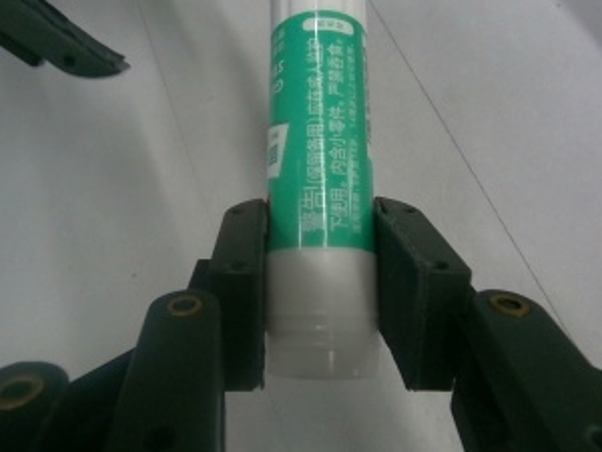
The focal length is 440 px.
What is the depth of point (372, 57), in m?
0.17
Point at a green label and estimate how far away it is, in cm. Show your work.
Pixel: (318, 153)
Opposite edges: (269, 131), (368, 131)
Apparent span = 368 - 269 = 99 px
Real span: about 1.9 cm
Distance = focal length * real span / apparent span = 440 * 1.9 / 99 = 8.4 cm
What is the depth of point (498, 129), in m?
0.15
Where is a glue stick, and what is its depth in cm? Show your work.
Pixel: (320, 258)
Opposite edges: (267, 173), (370, 173)
Apparent span = 370 - 267 = 103 px
Real span: about 1.9 cm
Distance = focal length * real span / apparent span = 440 * 1.9 / 103 = 8.1 cm
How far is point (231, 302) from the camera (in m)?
0.07
